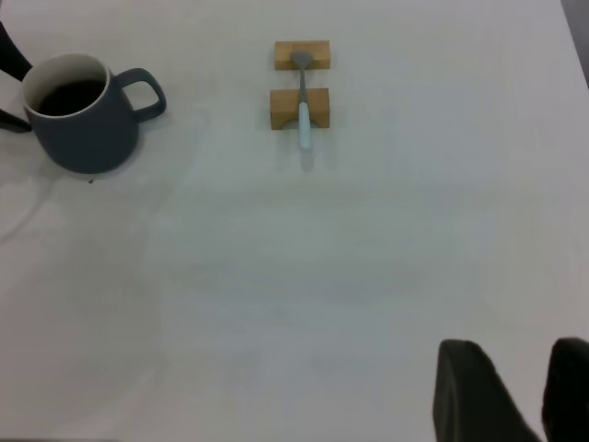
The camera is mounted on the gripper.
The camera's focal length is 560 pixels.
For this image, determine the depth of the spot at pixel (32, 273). Somewhere near 0.511 m.
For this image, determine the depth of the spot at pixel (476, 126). Somewhere near 0.588 m.
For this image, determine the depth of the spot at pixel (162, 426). Somewhere near 0.445 m.
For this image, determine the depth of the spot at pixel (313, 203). Somewhere near 0.544 m.
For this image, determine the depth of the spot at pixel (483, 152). Somewhere near 0.572 m.
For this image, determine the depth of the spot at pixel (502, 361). Somewhere near 0.467 m.
